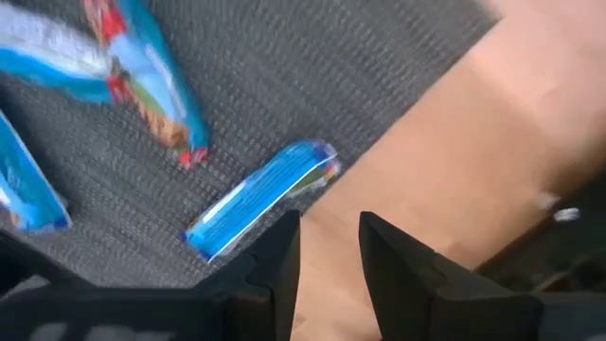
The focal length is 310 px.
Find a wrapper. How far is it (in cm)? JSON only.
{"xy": [304, 166], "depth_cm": 19.7}
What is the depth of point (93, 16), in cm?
17.2
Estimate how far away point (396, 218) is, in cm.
23.7
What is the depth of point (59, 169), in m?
0.24
